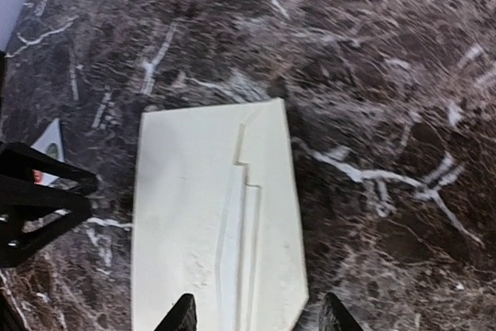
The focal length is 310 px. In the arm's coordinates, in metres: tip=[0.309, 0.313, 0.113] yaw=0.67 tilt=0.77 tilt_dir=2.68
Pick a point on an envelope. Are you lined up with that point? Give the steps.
Envelope: pixel (216, 232)
Spot straight below the gripper: (318, 267)
Error right in the picture ~ -0.067 m
Error up in the picture ~ 0.021 m
Picture right, in the arm's axes = (cos(yaw), sin(yaw)) = (cos(0.67), sin(0.67)) = (0.784, 0.621)
Picture up, in the arm's axes = (-sin(yaw), cos(yaw)) = (-0.621, 0.784)
Move = error right * picture right + error up * picture up = -0.067 * (0.784, 0.621) + 0.021 * (-0.621, 0.784) = (-0.066, -0.025) m
Target = tip + move = (0.309, 0.313) + (-0.066, -0.025) = (0.243, 0.288) m
Distance to move = sqrt((-0.066)**2 + (-0.025)**2) = 0.071 m
Lined up (within 0.02 m)? 0.071 >= 0.02, so no
